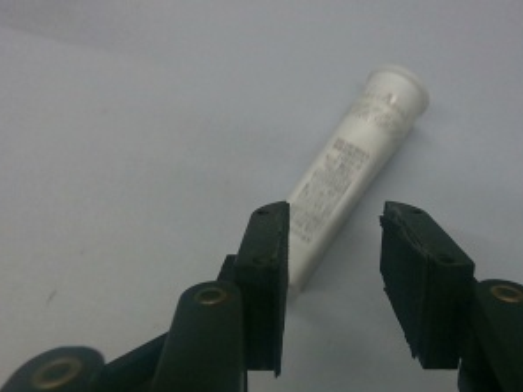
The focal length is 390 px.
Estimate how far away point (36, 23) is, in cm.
19.2
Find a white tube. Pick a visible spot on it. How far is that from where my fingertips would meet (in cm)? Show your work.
Where the fingertips would meet: pixel (331, 233), depth ≈ 11.2 cm
White tube: pixel (350, 173), depth ≈ 15.4 cm
Ahead = object depth − fingertip depth = 15.4 − 11.2 = 4.2 cm
Right of the fingertips ≈ 1.1 cm
Down from the fingertips ≈ -2.1 cm
Distance = √(ahead² + right² + down²) = √(4.2² + 1.1² + (-2.1)²) = 4.8 cm
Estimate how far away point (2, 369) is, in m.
0.132
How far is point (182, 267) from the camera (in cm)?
14.3
